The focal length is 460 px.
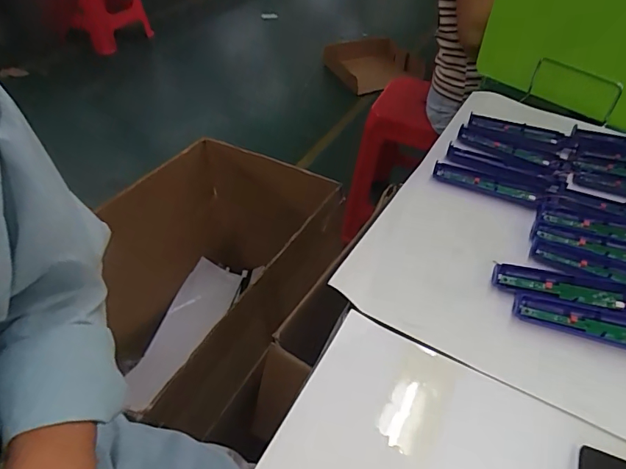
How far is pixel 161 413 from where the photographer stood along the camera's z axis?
0.70 metres

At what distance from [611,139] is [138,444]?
813mm

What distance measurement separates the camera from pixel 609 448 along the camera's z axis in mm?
374

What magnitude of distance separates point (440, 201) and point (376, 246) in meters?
0.14

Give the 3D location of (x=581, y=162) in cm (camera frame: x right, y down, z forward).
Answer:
(41.3, -11.1, 66.5)

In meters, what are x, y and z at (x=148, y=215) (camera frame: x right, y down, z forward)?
(-0.479, -0.056, 1.410)

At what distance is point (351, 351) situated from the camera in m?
0.47

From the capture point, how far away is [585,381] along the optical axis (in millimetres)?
415

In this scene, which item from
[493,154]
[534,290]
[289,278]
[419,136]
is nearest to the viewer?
[534,290]

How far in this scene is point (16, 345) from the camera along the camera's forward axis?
366 millimetres

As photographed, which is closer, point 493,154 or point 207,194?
point 493,154

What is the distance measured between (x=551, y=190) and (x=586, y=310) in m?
0.20

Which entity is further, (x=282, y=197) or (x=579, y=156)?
(x=282, y=197)

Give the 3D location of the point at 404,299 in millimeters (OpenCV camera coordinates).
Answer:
(99, 69, 482)

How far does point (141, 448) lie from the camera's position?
527mm

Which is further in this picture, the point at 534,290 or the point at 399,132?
the point at 399,132

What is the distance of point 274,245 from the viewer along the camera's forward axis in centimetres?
129.1

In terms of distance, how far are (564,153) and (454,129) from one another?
179mm

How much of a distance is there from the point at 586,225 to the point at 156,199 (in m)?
1.14

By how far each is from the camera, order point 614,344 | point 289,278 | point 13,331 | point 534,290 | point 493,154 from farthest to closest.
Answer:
point 289,278 → point 493,154 → point 534,290 → point 614,344 → point 13,331

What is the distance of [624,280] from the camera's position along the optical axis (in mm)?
494

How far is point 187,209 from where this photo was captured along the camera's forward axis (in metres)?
1.34

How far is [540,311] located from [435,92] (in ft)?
3.20
